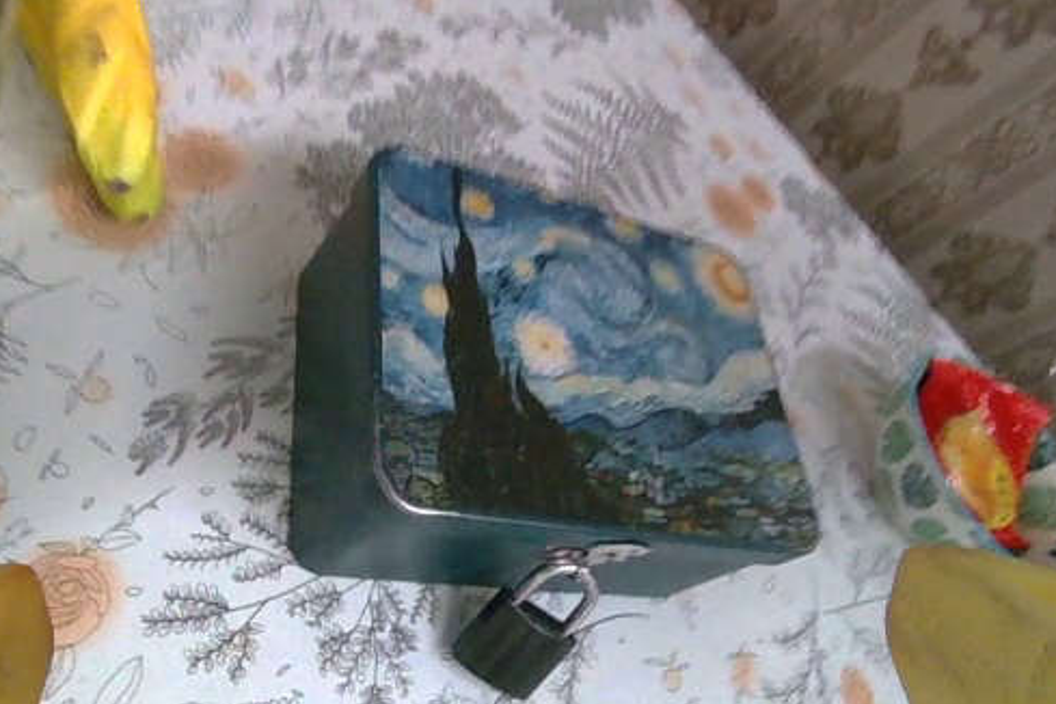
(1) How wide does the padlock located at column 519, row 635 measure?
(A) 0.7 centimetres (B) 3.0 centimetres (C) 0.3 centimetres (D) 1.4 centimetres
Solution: B
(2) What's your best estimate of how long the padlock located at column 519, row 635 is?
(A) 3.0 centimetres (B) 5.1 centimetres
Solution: B
